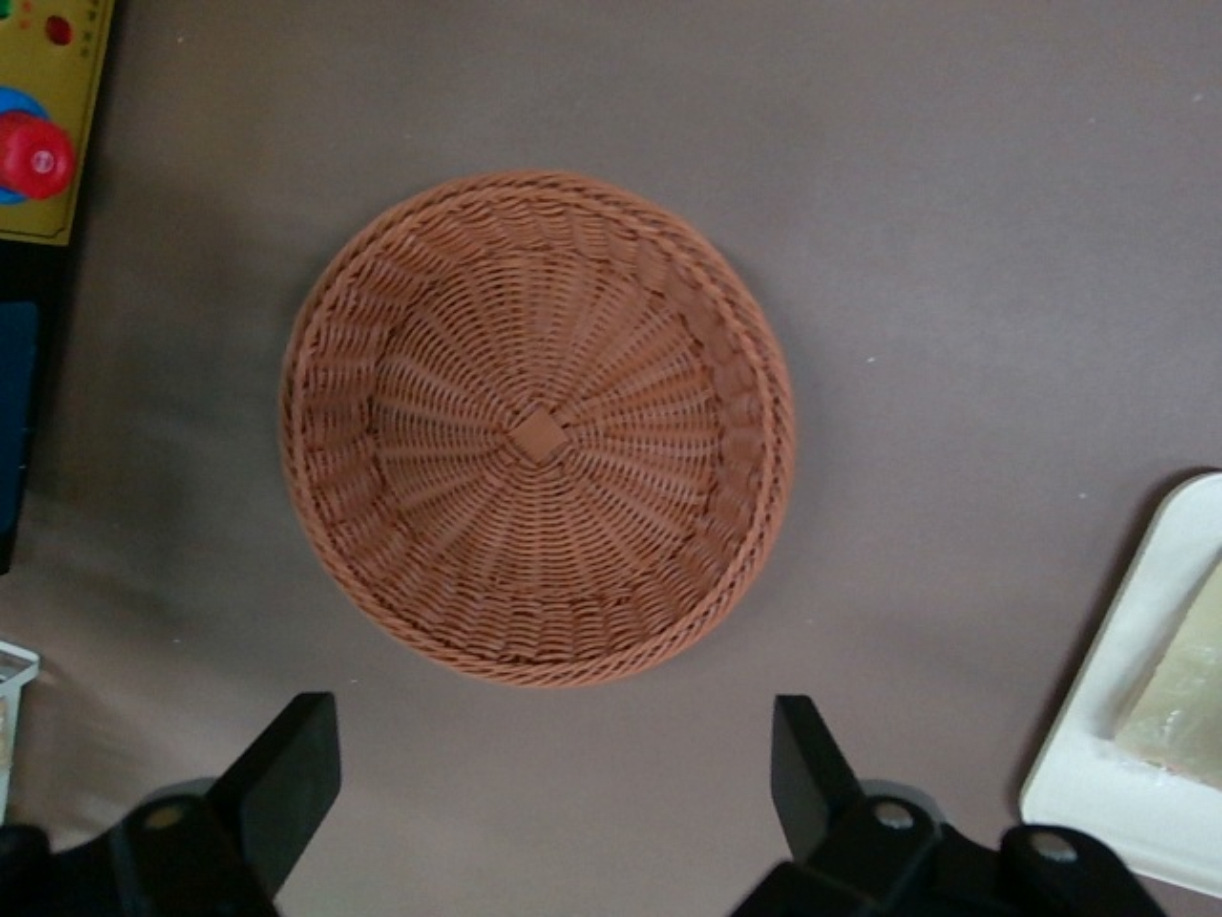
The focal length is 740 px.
Prompt: Pulling the yellow control box located at column 52, row 39 toward the side edge of the photo it's closest to: left or right?
Response: Left.

Prompt: To keep the part of the yellow control box located at column 52, row 39 in the shot while discarding one half, right or left, which half goes?
Response: Right.

